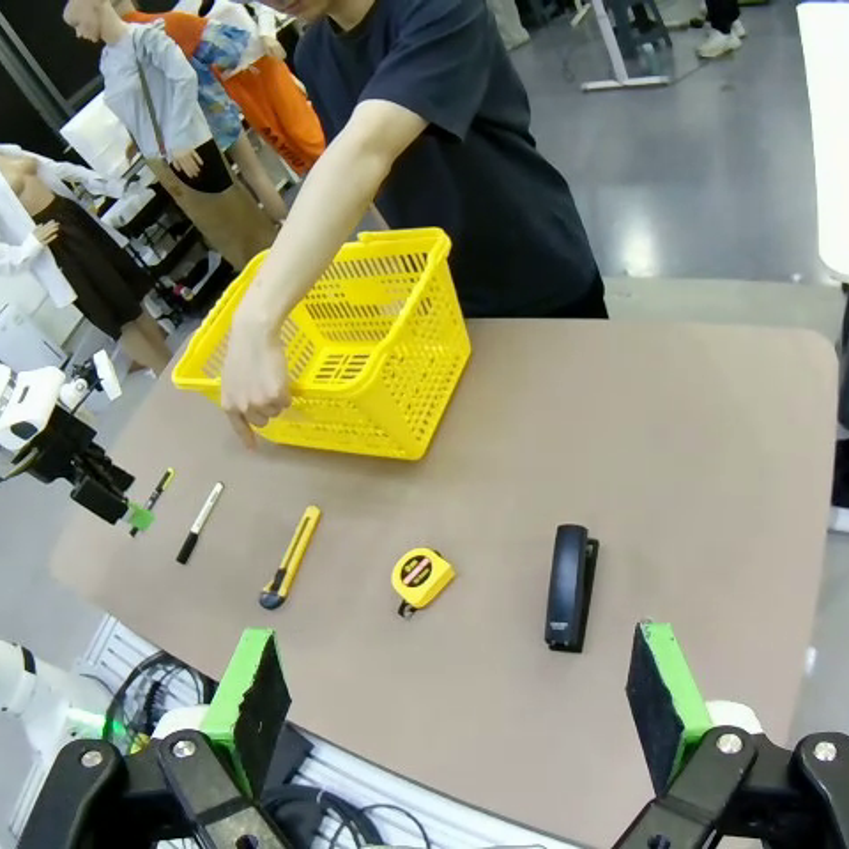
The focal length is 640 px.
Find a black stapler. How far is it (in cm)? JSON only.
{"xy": [570, 586], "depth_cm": 57.5}
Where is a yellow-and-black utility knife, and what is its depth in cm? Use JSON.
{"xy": [290, 558], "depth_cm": 78.1}
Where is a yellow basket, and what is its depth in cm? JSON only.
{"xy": [345, 345], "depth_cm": 99.3}
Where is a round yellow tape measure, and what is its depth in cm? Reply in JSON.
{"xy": [421, 573], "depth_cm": 67.7}
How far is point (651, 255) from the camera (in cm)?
219.1
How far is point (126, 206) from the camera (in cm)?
272.1
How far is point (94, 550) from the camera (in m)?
0.98
